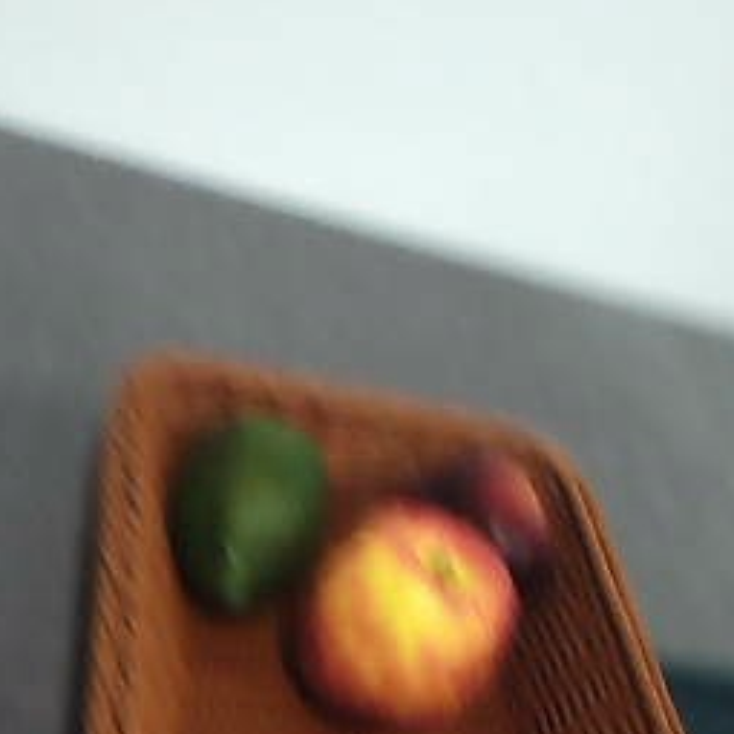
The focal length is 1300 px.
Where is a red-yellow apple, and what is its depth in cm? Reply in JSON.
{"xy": [407, 608], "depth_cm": 41.5}
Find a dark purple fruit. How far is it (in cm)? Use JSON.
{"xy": [505, 499], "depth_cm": 47.6}
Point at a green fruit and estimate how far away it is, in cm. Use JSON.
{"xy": [248, 510], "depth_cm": 44.7}
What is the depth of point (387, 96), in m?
0.724
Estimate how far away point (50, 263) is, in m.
0.627
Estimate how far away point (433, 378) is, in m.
0.672
